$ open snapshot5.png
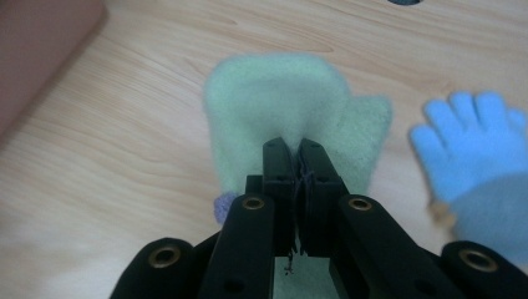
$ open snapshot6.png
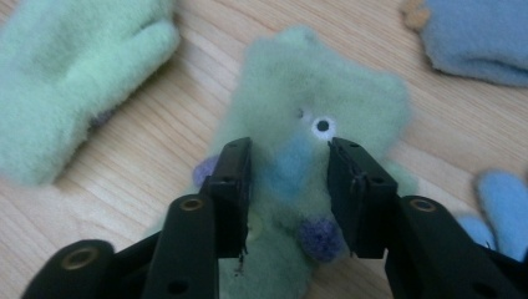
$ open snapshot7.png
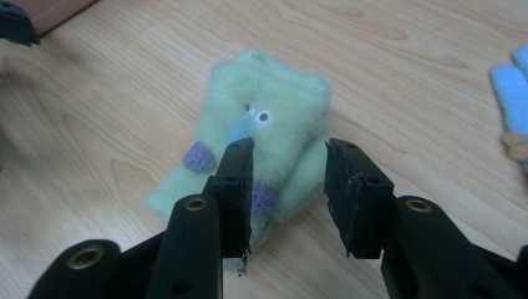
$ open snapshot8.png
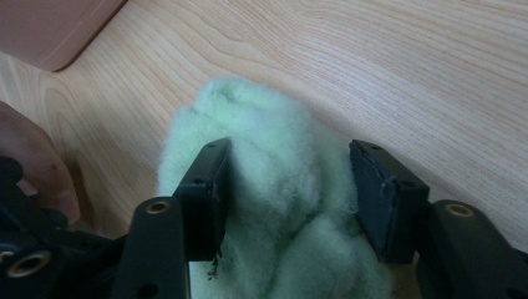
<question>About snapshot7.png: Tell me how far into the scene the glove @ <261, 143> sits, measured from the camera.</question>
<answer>Close to 138 millimetres.</answer>
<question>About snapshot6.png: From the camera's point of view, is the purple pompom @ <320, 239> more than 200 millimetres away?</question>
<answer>no</answer>
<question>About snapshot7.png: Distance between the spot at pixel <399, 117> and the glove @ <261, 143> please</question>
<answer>~111 millimetres</answer>
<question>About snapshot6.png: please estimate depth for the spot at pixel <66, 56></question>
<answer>The spot at pixel <66, 56> sits about 113 millimetres away.</answer>
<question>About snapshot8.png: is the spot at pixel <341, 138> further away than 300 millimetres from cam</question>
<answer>no</answer>
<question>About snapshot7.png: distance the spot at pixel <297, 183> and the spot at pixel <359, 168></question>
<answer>Around 67 millimetres.</answer>
